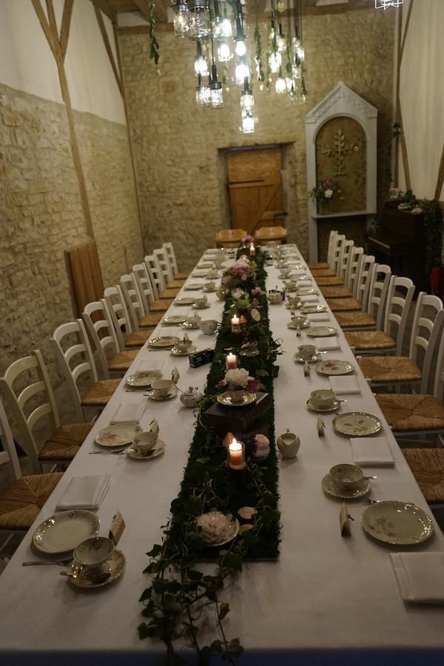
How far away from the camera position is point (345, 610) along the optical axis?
4.65 ft

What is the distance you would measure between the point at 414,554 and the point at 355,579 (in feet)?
0.65

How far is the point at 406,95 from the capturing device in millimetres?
8461

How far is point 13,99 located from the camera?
488 centimetres

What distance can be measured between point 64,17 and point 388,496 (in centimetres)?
692

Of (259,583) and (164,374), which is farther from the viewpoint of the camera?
(164,374)

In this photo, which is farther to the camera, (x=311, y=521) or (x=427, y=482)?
(x=427, y=482)

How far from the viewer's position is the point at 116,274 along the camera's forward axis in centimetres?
812

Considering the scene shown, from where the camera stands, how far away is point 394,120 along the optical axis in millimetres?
9219

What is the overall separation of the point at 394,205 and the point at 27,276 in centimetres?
588

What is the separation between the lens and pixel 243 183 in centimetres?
1000

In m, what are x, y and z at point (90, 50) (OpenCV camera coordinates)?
(-1.91, -4.11, 7.53)

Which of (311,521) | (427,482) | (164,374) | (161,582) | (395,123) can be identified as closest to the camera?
(161,582)

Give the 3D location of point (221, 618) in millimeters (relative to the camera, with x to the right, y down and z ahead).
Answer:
(-1, 748, 1354)

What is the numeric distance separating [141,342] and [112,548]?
3250 mm

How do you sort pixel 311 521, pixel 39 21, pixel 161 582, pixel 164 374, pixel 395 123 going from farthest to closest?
pixel 395 123 > pixel 39 21 > pixel 164 374 > pixel 311 521 > pixel 161 582

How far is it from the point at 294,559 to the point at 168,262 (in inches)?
252

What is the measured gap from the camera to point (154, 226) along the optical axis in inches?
398

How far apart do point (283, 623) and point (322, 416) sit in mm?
1202

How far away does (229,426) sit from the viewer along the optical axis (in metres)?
2.20

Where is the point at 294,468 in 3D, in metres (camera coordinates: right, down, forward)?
(0.30, 0.55, 2.09)

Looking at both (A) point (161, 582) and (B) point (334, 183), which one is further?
(B) point (334, 183)

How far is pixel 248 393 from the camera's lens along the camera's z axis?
2.27 metres
